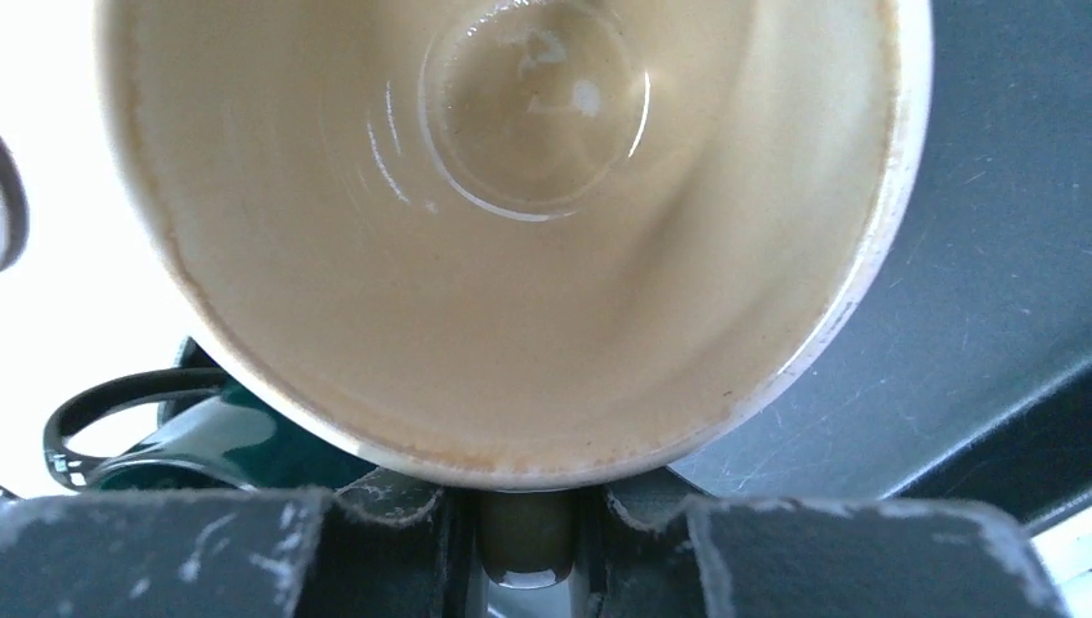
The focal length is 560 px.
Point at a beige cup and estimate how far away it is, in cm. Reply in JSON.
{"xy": [515, 193], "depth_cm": 14.2}
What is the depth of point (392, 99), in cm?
12.6
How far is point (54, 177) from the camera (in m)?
0.210
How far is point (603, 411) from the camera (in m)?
0.085
